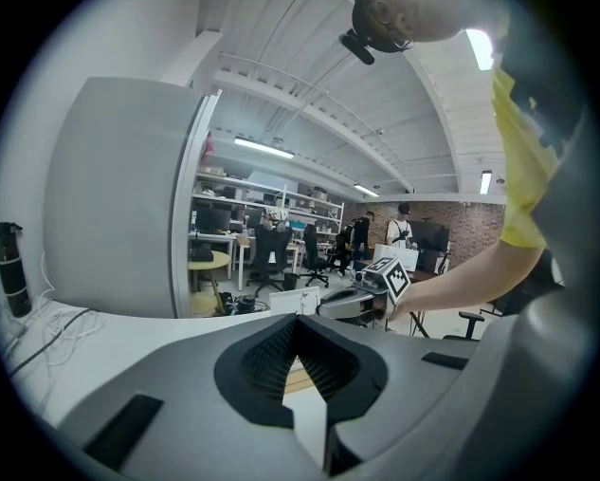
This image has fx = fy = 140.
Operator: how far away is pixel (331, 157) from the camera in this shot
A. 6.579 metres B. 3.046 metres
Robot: B
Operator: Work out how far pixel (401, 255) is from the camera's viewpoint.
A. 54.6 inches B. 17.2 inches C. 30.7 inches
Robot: A
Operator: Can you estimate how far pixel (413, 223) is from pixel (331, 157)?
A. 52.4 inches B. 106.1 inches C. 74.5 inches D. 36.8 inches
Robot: B
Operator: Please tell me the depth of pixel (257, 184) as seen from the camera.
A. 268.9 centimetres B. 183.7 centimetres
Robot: A
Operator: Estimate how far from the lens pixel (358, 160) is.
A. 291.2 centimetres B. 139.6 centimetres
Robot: A
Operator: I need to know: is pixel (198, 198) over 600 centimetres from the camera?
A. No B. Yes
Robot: A
